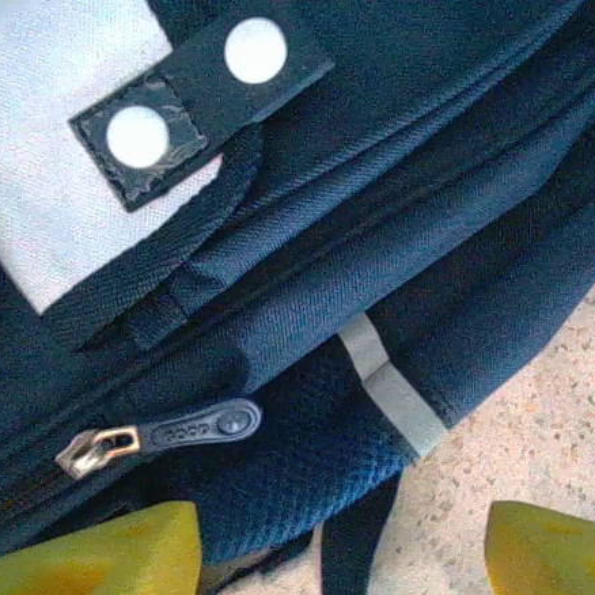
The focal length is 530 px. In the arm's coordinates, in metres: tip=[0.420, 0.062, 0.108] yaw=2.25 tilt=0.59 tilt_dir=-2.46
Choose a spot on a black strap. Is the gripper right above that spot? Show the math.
Black strap: at (353, 571)
Spot straight below the gripper: (342, 488)
Offset right in the picture ~ 0.003 m
Offset up in the picture ~ -0.035 m
Picture right, in the arm's axes = (cos(yaw), sin(yaw)) = (cos(2.25), sin(2.25)) = (-0.628, 0.778)
Picture up, in the arm's axes = (-sin(yaw), cos(yaw)) = (-0.778, -0.628)
Move = offset right * picture right + offset up * picture up = 0.003 * (-0.628, 0.778) + (-0.035) * (-0.778, -0.628) = (0.025, 0.024) m
Goal = tip + move = (0.420, 0.062) + (0.025, 0.024) = (0.445, 0.086) m
Distance to move = sqrt(0.025**2 + 0.024**2) = 0.035 m
Lined up (within 0.02 m)? 0.035 >= 0.02, so no
